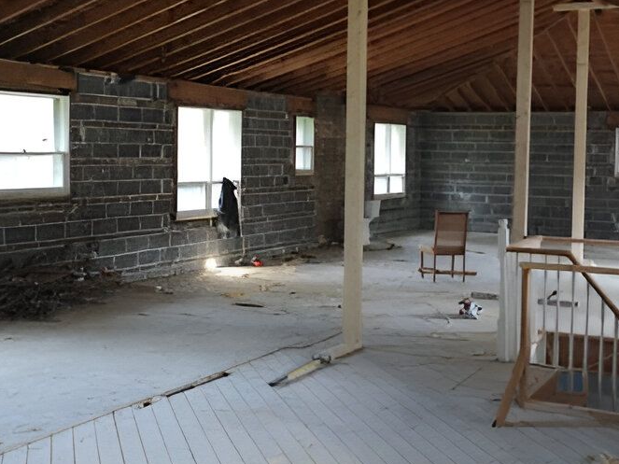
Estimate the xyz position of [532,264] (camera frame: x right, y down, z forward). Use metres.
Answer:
(1.41, 0.21, 5.33)

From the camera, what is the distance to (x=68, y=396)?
5782mm

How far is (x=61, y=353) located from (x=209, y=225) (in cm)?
508

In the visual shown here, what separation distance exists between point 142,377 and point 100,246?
4.15 meters

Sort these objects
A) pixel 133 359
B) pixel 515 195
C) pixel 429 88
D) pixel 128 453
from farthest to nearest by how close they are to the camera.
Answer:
pixel 429 88
pixel 515 195
pixel 133 359
pixel 128 453

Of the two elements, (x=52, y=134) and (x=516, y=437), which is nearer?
(x=516, y=437)

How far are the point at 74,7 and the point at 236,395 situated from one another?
426cm

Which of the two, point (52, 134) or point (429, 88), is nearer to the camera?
point (52, 134)

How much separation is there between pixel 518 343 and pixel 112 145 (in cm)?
560

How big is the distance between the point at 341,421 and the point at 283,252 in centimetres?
824

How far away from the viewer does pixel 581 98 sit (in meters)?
10.1

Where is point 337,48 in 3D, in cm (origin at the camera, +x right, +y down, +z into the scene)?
(39, -255, 1178)

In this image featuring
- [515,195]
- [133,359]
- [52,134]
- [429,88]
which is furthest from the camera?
[429,88]

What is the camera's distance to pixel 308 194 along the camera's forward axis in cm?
1416

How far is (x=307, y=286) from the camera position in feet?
34.5

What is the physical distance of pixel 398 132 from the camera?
678 inches

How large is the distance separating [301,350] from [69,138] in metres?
4.11

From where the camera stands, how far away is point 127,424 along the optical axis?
519 cm

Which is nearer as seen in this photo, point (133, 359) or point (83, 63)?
point (133, 359)

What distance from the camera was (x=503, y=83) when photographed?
16.2 m

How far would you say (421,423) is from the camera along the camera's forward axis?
529 cm

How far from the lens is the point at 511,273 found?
22.3ft

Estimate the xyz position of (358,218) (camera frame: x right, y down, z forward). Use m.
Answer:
(0.39, -0.10, 6.74)
